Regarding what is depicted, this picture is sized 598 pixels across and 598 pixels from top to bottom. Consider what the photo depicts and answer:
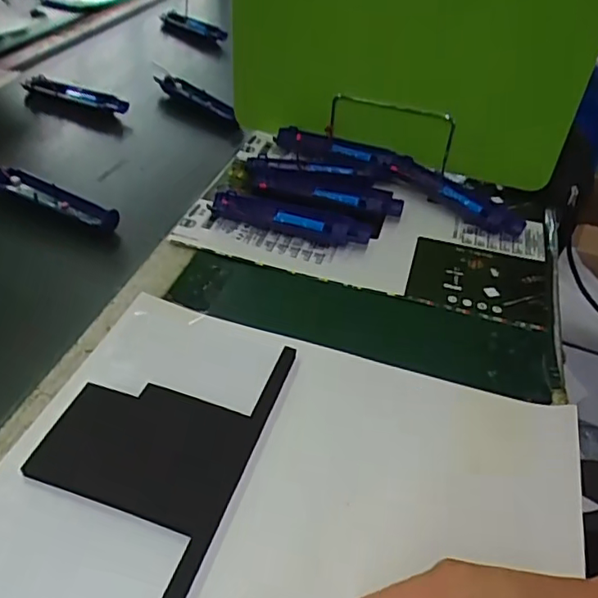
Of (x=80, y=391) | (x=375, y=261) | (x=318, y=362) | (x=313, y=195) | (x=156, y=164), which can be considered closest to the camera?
(x=80, y=391)

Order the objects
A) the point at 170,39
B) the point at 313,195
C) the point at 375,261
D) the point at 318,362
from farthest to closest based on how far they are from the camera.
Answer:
1. the point at 170,39
2. the point at 313,195
3. the point at 375,261
4. the point at 318,362

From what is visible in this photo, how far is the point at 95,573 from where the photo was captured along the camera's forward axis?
1.092 feet

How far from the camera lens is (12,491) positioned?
0.35 m

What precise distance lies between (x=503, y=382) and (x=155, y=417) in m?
0.28

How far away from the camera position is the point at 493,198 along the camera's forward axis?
0.69 metres

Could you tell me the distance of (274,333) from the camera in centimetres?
48.0

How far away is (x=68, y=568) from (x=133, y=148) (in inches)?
23.08

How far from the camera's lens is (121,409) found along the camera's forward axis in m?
0.43

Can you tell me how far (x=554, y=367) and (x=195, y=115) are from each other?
61.3 cm

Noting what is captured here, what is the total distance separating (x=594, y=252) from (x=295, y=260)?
3.345ft

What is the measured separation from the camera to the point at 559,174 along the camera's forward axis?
2.211 ft

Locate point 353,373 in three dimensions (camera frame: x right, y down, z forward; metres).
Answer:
(0.044, 0.060, 0.462)

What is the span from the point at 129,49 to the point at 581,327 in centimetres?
113.7

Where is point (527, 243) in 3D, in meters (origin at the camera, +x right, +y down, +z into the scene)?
(0.249, -0.060, 0.618)

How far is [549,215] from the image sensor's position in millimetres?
675

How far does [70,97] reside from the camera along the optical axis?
0.81 meters

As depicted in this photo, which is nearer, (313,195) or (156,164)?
(313,195)

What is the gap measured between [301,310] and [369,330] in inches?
2.46

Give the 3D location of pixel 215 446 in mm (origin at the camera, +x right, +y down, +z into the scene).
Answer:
(-66, 118, 452)

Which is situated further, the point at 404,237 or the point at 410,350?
the point at 404,237

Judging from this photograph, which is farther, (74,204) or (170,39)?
(170,39)

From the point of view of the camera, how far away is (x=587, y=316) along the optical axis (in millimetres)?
1223
